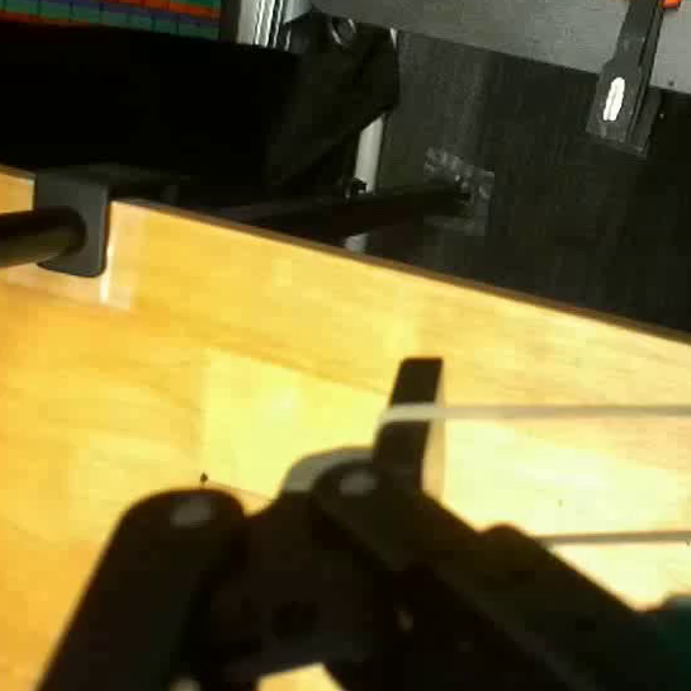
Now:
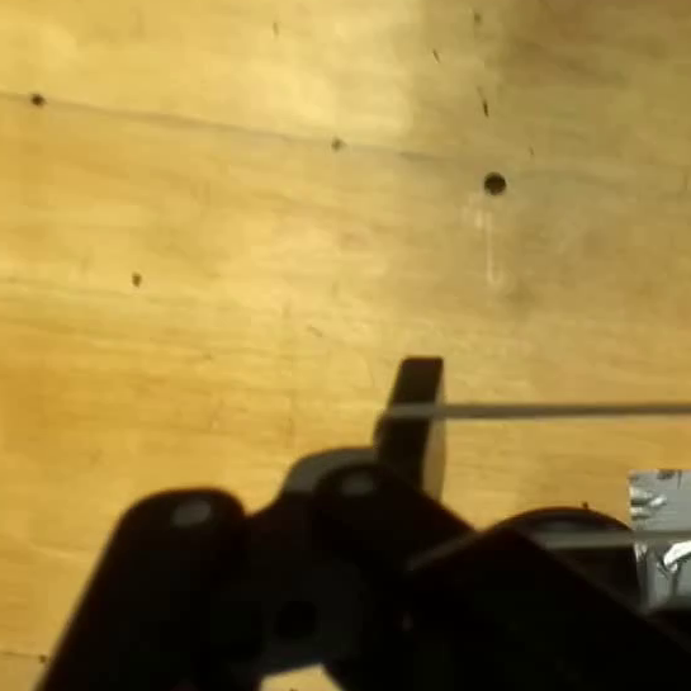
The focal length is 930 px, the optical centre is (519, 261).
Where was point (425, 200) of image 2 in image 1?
hidden
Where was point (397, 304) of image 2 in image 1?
out of view
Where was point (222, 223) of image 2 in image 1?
hidden
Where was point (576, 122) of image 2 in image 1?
out of view
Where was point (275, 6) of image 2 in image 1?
[566, 484]
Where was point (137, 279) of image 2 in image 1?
hidden
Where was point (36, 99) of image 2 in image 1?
hidden
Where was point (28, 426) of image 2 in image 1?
out of view
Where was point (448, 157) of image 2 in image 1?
hidden
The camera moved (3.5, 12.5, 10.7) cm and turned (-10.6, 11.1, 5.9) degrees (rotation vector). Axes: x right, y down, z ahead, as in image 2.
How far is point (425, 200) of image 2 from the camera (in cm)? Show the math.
Match in image 1: hidden, so can't triangulate
Estimated depth ≈ 39.5 cm
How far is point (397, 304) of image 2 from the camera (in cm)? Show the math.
Match in image 1: out of view, so can't triangulate
Estimated depth ≈ 41.9 cm
